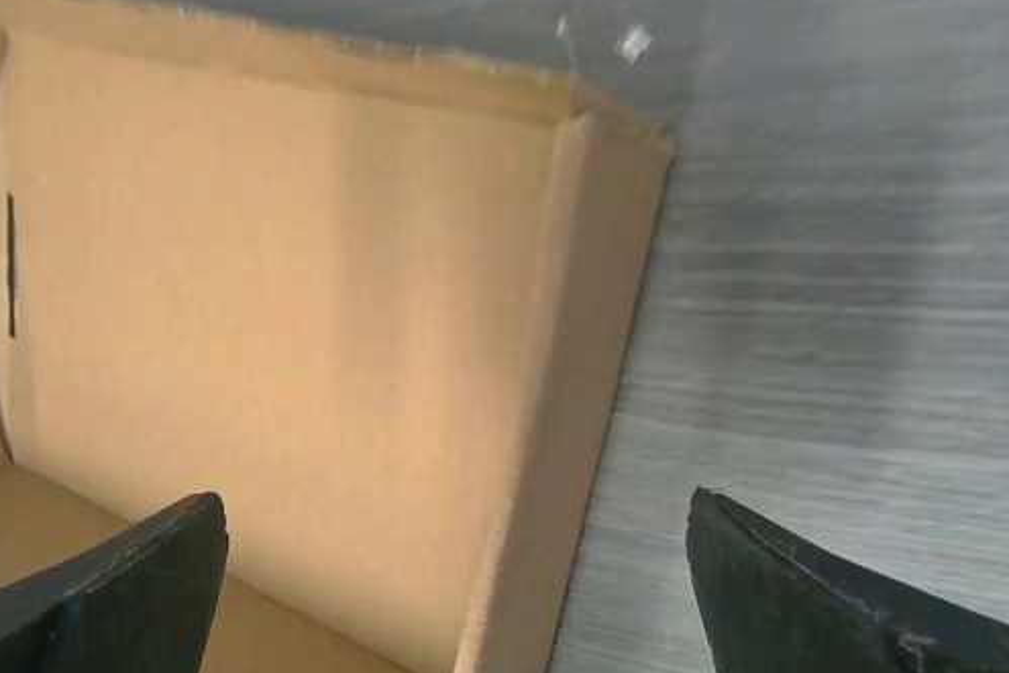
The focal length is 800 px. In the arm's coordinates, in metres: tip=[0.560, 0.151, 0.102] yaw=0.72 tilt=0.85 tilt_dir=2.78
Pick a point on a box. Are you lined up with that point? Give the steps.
Box: at (314, 278)
Where the gripper would land, going straight down: (503, 477)
Offset right in the picture ≈ -0.094 m
Offset up in the picture ≈ 0.043 m
Picture right, in the arm's axes = (cos(yaw), sin(yaw)) = (cos(0.72), sin(0.72)) = (0.752, 0.659)
Picture up, in the arm's axes = (-sin(yaw), cos(yaw)) = (-0.659, 0.752)
Move = offset right × picture right + offset up × picture up = -0.094 × (0.752, 0.659) + 0.043 × (-0.659, 0.752) = (-0.099, -0.030) m
New position = tip + move = (0.560, 0.151) + (-0.099, -0.030) = (0.461, 0.121) m
Distance to move = √((-0.099)² + (-0.030)²) = 0.103 m
Lined up (within 0.02 m)? 0.103 ≥ 0.02, so no
